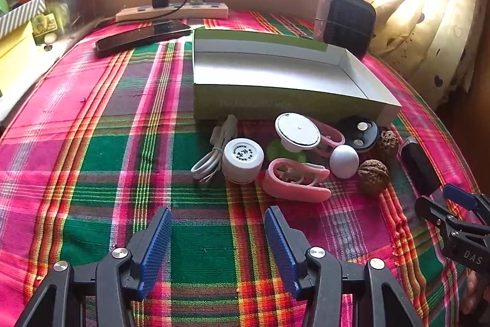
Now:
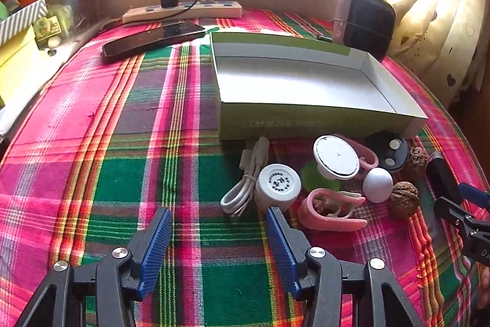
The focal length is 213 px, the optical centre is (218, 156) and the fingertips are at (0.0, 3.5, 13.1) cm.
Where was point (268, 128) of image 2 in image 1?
[239, 108]
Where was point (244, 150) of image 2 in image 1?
[215, 127]
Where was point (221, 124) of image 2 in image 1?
[195, 105]
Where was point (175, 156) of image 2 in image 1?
[154, 133]
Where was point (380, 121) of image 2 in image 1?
[350, 107]
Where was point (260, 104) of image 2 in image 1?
[230, 85]
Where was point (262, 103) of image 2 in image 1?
[232, 85]
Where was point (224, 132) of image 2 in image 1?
[198, 112]
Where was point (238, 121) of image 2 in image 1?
[210, 101]
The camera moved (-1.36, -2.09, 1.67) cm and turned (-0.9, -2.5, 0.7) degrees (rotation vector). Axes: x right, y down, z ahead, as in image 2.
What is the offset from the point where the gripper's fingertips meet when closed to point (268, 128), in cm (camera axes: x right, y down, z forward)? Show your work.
Same point in image 1: (239, 108)
Lens distortion: small
With the camera's turn undone = (239, 108) rotated by (0.9, 2.5, -0.7) degrees = (248, 104)
Parallax in y = 104 − 128 = -24 px
Pixels from centre = 104 − 156 = -52 px
Depth = (focal length × move down − pixels from centre × move ahead) ÷ parallax = (213 × (-2.09) − (-52) × 1.67) ÷ (-24) = (-445.17 − (-86.84)) ÷ (-24) = -358.33 ÷ (-24) = 14.9 cm
Right of the camera = (x − centre x) × depth ÷ focal length = (268 − 218) × 14.9 ÷ 213 = 3.5 cm
Down from the camera = (y − centre y) × depth ÷ focal length = (128 − 156) × 14.9 ÷ 213 = -2.0 cm
Offset = (right, down, depth) − fingertips = (3.5, -2.0, 14.9) − (0.0, 3.5, 13.1) = (3.5, -5.5, 1.8) cm
Between the fingers? no
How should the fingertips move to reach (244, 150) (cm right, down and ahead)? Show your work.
Same point in image 1: (215, 127)
Lens distortion: small
With the camera's turn undone = (215, 127) rotated by (0.9, 2.5, -0.7) degrees = (224, 124)
Parallax in y = 124 − 150 = -26 px
Pixels from centre = 124 − 156 = -32 px
Depth = (focal length × move down − pixels from centre × move ahead) ÷ parallax = (213 × (-2.09) − (-32) × 1.67) ÷ (-26) = (-445.17 − (-53.44)) ÷ (-26) = -391.73 ÷ (-26) = 15.1 cm
Right of the camera = (x − centre x) × depth ÷ focal length = (244 − 218) × 15.1 ÷ 213 = 1.8 cm
Down from the camera = (y − centre y) × depth ÷ focal length = (150 − 156) × 15.1 ÷ 213 = -0.4 cm
Offset = (right, down, depth) − fingertips = (1.8, -0.4, 15.1) − (0.0, 3.5, 13.1) = (1.8, -3.9, 2.0) cm
Between the fingers? no
